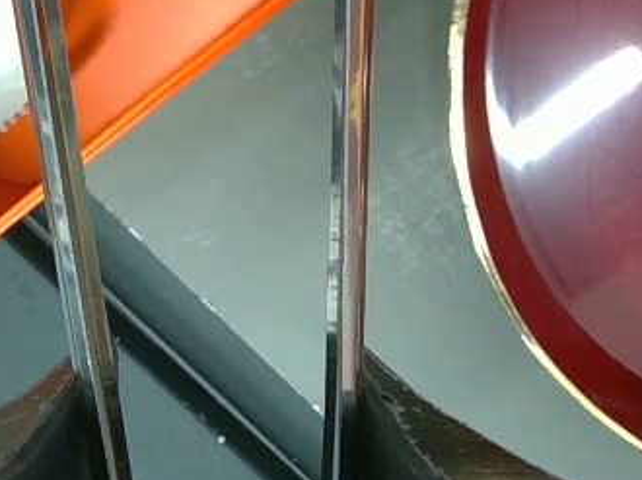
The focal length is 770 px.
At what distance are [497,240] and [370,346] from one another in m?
0.069

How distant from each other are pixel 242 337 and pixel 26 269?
0.084m

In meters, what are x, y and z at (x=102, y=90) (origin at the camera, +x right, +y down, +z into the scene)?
(-0.069, -0.047, 0.236)

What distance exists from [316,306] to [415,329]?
35 millimetres

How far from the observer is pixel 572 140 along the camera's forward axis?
0.229 metres

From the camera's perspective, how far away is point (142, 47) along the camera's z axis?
22.9 cm

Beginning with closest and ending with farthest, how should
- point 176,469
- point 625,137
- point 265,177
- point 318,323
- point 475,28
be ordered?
1. point 475,28
2. point 625,137
3. point 265,177
4. point 318,323
5. point 176,469

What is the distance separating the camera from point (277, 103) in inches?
9.31

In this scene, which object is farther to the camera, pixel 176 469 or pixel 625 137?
pixel 176 469

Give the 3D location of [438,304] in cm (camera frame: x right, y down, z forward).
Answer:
(3.9, 2.2, 26.3)

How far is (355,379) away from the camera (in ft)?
0.394

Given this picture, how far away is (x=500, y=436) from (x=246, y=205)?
0.127m

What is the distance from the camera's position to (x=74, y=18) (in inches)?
8.93

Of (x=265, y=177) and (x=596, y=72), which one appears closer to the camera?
(x=596, y=72)

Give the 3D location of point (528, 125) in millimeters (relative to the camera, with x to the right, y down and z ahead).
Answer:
(59, -33, 227)

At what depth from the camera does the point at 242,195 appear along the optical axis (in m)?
0.252

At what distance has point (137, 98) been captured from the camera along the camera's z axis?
236 mm

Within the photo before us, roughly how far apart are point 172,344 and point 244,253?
2.34 inches

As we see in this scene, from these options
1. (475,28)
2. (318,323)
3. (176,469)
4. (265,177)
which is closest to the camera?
(475,28)

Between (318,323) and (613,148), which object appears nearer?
(613,148)

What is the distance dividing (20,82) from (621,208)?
183mm

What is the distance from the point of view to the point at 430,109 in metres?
0.233

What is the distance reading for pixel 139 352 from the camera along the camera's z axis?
0.947ft
